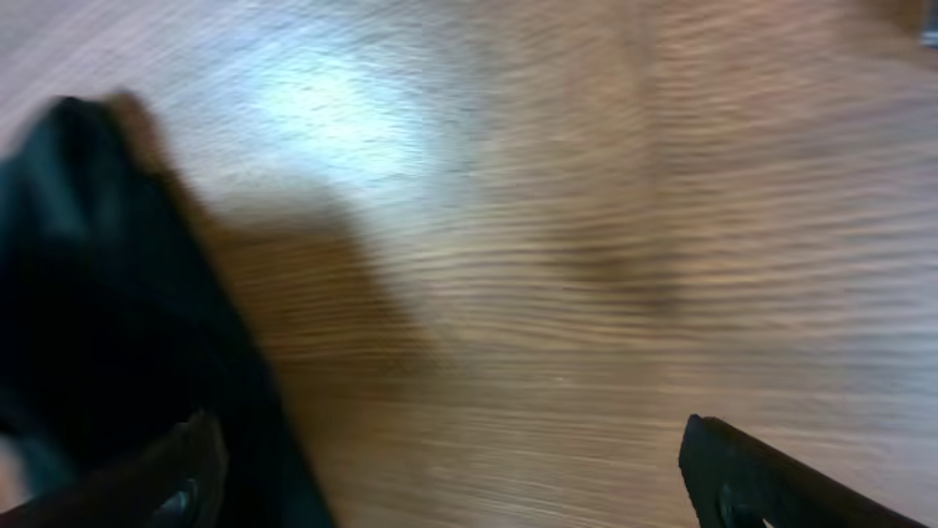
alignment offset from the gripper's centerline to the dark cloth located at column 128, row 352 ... left by 142 millimetres; down by 45 millimetres
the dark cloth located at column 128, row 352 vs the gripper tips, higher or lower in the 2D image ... higher
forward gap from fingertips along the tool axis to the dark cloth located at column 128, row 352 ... 92 millimetres
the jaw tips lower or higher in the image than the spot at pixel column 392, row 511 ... higher
